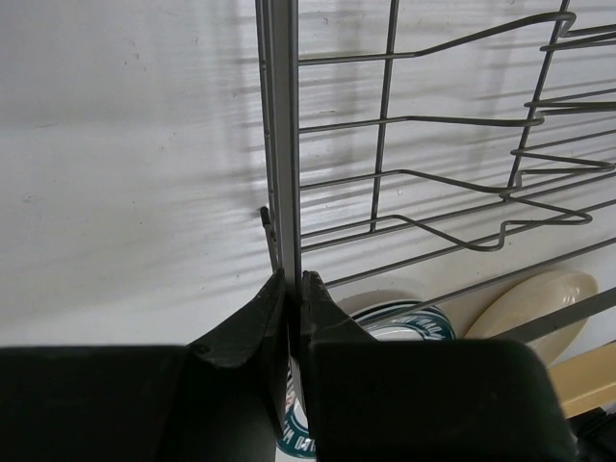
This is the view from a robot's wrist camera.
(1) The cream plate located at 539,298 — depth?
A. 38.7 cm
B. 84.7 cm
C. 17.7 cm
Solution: A. 38.7 cm
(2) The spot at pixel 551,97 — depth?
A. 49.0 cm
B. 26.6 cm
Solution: B. 26.6 cm
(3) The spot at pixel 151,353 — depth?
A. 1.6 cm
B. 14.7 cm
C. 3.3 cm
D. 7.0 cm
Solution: C. 3.3 cm
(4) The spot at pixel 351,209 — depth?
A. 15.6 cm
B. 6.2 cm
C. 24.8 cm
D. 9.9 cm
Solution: C. 24.8 cm
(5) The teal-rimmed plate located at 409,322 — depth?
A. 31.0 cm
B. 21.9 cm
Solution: A. 31.0 cm
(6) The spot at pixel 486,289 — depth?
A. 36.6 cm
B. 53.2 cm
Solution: A. 36.6 cm
